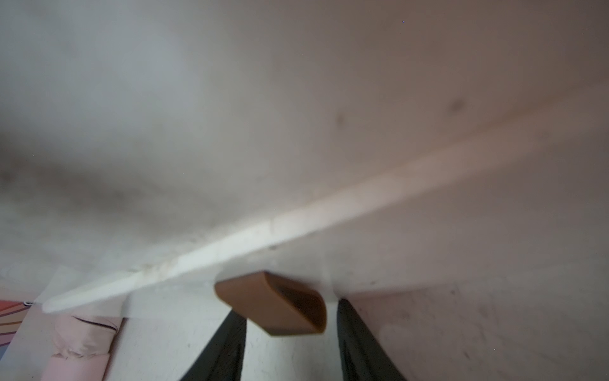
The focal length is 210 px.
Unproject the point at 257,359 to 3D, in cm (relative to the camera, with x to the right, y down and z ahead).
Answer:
(-1.9, 8.4, 11.3)

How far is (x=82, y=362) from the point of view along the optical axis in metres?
0.174

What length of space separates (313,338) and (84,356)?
205 mm

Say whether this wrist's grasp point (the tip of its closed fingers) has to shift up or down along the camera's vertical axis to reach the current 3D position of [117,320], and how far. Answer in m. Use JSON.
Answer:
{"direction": "down", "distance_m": 0.060}

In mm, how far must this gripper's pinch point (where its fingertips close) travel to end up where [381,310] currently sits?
37

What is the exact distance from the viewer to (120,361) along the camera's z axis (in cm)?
18.1

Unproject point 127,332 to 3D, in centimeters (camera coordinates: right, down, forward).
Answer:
(-15.1, 12.1, 19.4)

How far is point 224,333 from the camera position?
0.072 metres

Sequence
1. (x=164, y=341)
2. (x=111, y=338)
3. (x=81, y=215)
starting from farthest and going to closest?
(x=111, y=338) → (x=164, y=341) → (x=81, y=215)

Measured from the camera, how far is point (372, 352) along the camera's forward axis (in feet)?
0.212

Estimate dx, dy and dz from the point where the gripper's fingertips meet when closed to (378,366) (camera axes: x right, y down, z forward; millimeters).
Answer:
(23, -4, -35)

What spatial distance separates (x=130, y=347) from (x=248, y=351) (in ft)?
0.452

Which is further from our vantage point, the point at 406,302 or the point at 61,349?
the point at 61,349

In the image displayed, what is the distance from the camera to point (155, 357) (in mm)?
158

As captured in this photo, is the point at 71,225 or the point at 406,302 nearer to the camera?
the point at 71,225

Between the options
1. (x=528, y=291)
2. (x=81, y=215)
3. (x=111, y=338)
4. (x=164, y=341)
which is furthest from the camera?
(x=111, y=338)

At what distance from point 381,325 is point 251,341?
0.072 m

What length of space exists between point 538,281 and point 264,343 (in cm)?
11.7

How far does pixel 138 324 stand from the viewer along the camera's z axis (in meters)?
0.189

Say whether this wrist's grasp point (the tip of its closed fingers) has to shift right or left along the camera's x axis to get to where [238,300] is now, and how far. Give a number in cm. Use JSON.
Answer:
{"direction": "left", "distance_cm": 2.2}

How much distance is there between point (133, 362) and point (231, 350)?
169 millimetres

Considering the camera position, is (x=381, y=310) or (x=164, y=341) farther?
(x=164, y=341)

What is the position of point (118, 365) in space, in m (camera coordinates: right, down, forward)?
(-0.148, 0.139, 0.180)

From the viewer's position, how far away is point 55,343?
0.181 m

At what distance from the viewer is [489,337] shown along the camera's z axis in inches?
2.80

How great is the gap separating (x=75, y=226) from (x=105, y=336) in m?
0.211

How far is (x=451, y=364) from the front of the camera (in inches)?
2.89
